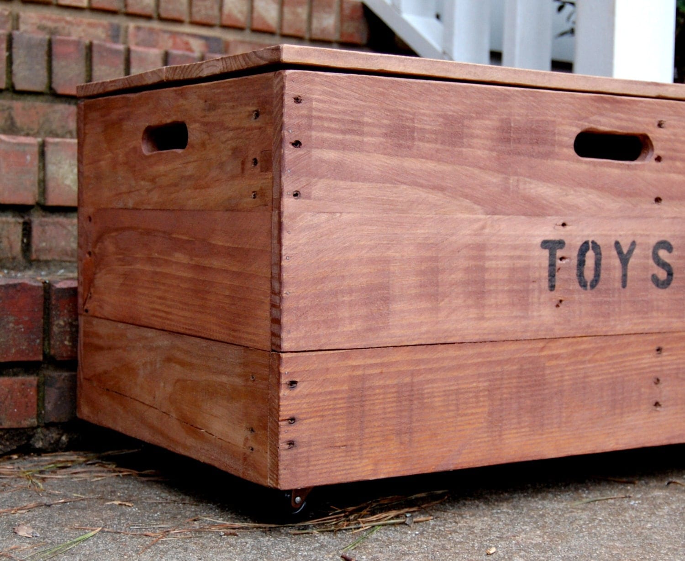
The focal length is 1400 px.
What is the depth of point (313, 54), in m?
1.53
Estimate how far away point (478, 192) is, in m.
1.63
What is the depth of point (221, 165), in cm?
160.8
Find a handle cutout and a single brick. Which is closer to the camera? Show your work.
Handle cutout: at (612, 146), depth ≈ 186.0 cm
Single brick: at (69, 27), depth ≈ 213.7 cm
Comparison: 186.0 < 213.7
Closer to the camera: handle cutout
